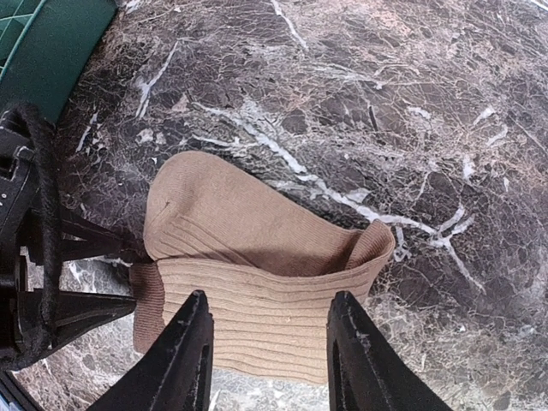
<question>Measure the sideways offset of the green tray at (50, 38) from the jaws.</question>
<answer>Left by 0.186 metres.</answer>
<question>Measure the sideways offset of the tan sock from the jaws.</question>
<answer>Left by 0.006 metres.</answer>
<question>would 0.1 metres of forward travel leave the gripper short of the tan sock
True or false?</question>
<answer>False.</answer>
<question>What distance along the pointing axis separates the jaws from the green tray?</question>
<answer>0.172 metres.</answer>
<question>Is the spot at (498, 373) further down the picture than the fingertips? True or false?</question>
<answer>True.</answer>
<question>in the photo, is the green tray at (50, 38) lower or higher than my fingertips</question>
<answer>Higher.</answer>
